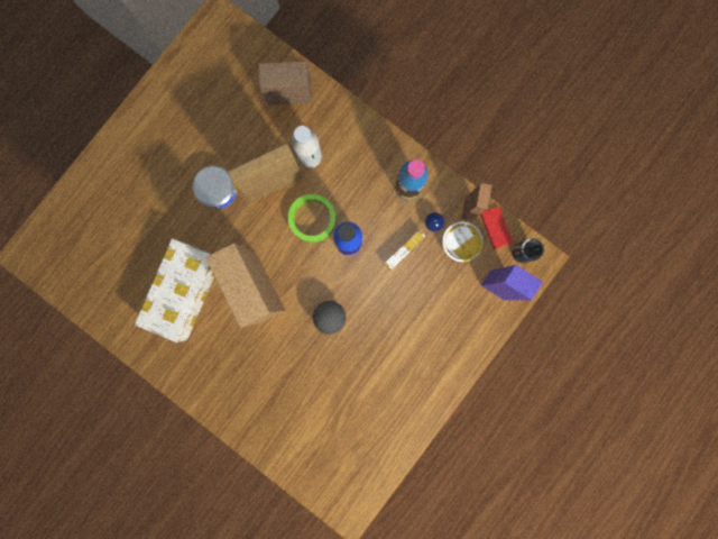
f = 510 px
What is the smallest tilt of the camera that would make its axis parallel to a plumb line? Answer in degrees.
around 4°
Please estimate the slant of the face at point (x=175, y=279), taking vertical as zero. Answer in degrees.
around 90°
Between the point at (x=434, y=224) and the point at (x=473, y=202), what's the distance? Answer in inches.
around 4 inches
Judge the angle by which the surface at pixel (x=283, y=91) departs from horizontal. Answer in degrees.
around 89°
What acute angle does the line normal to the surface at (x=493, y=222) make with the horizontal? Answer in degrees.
around 89°
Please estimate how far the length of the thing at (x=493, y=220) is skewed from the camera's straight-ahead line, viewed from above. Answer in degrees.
around 19°
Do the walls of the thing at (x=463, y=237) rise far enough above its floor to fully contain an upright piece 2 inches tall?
no
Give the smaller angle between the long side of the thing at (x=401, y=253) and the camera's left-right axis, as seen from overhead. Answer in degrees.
around 44°
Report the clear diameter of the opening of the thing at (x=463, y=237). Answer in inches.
around 3 inches
